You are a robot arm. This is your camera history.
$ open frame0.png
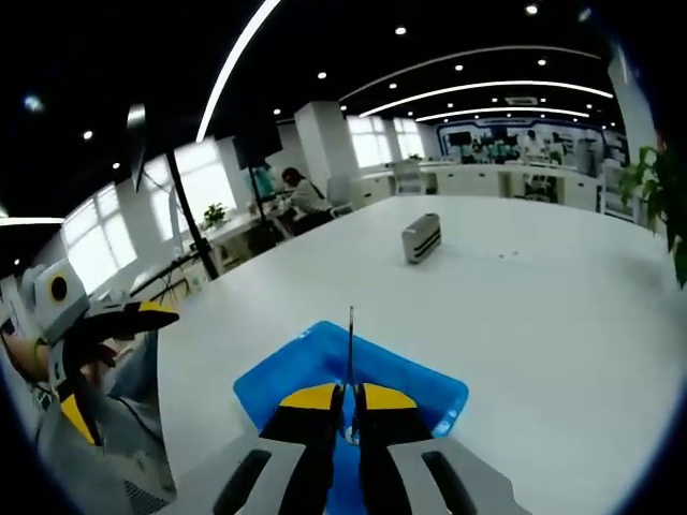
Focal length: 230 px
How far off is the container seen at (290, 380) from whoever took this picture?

Approx. 0.22 metres

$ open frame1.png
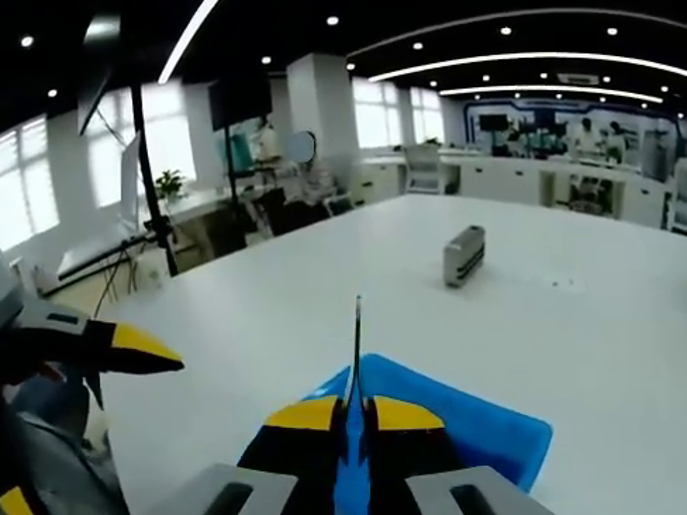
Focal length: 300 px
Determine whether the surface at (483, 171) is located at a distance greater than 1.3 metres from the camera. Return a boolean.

True

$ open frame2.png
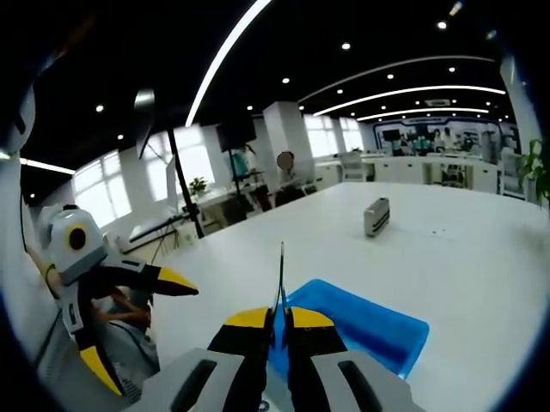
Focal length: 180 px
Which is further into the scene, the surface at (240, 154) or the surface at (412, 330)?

The surface at (240, 154)

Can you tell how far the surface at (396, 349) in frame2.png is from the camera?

Approx. 0.13 metres

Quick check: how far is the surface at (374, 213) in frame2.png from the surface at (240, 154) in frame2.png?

Approx. 1.68 metres

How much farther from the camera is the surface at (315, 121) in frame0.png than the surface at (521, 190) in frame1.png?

1.17 metres

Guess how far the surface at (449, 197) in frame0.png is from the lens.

Approx. 0.87 metres

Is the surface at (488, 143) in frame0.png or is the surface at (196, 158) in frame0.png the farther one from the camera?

The surface at (488, 143) in frame0.png

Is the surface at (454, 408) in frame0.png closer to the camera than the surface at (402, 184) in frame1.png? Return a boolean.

True

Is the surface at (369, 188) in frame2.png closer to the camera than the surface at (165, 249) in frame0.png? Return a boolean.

True

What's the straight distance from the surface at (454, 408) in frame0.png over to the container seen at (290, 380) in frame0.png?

Approx. 0.16 metres

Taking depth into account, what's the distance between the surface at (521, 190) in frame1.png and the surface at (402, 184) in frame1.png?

Approx. 1.36 metres

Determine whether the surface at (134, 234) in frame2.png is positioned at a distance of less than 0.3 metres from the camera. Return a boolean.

False

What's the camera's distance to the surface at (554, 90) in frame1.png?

Approx. 4.05 metres

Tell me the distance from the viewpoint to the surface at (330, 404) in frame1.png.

Approx. 0.09 metres

